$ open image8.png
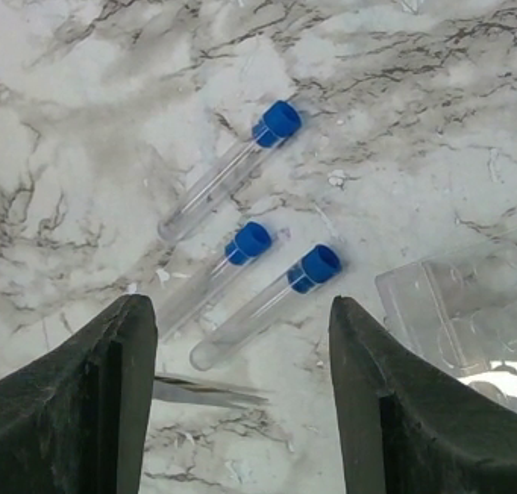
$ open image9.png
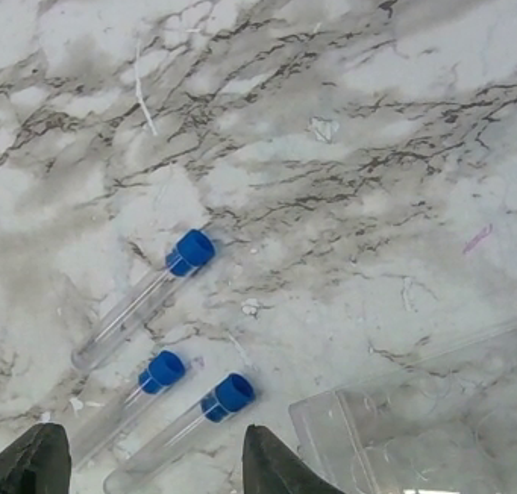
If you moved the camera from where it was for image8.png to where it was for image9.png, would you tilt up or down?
up
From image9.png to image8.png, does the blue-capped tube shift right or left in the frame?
right
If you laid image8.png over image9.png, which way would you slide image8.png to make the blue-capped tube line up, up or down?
down
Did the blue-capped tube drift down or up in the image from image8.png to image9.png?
down
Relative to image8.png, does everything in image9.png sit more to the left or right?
left
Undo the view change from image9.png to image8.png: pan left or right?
right
